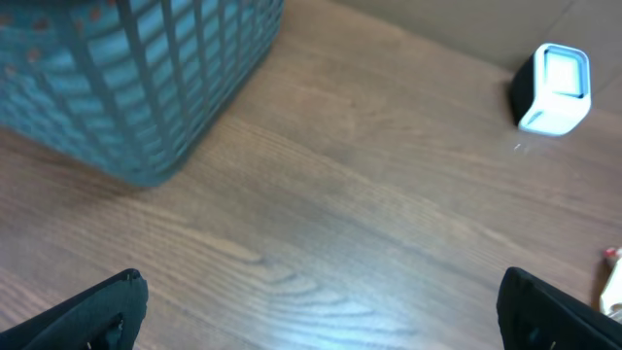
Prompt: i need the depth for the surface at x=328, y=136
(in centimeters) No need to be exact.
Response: I'd say 45 centimeters.

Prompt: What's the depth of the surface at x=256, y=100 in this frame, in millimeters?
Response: About 467 millimeters from the camera.

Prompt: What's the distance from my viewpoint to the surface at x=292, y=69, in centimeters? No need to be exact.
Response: I'd estimate 52 centimeters.

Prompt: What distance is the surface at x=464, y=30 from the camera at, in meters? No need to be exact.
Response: Somewhere near 0.60 meters.

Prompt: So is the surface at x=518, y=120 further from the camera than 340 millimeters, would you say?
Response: Yes

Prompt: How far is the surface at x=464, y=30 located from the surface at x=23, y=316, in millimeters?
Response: About 761 millimeters.

